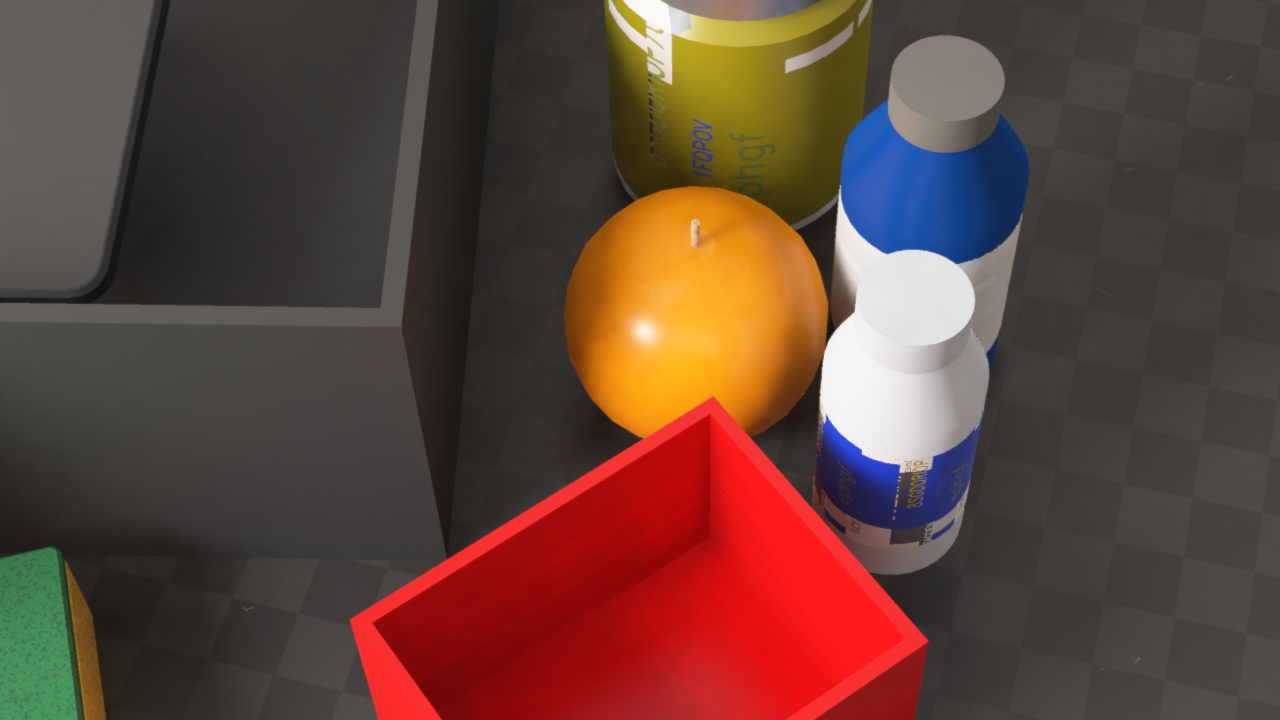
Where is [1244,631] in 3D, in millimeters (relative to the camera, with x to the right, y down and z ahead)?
(172, 77, 631)

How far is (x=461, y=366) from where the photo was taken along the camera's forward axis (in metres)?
0.678

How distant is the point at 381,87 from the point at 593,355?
16.6 centimetres

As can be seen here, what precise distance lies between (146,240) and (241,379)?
15.9cm

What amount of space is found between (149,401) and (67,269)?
7.2 cm

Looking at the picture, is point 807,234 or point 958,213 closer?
point 958,213

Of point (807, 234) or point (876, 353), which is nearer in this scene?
point (876, 353)

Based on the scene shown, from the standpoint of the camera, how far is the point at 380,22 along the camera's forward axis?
0.765 meters

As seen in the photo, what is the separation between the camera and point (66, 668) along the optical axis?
0.589 meters

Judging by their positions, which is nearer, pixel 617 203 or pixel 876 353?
pixel 876 353

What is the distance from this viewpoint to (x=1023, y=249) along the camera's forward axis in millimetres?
708

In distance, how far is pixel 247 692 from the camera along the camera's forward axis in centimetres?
62.8

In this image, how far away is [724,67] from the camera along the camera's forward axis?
63.7cm

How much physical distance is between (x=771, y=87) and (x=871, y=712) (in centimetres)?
18.7

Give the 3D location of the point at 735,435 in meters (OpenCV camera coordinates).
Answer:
(0.025, 0.020, 0.589)

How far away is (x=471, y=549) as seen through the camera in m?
0.572

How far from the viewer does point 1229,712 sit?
0.617m

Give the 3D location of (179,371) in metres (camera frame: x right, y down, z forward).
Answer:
(-0.118, 0.003, 0.570)

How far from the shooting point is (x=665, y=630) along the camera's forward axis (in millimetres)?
632

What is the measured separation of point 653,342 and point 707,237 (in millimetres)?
34

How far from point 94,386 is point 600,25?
258 millimetres
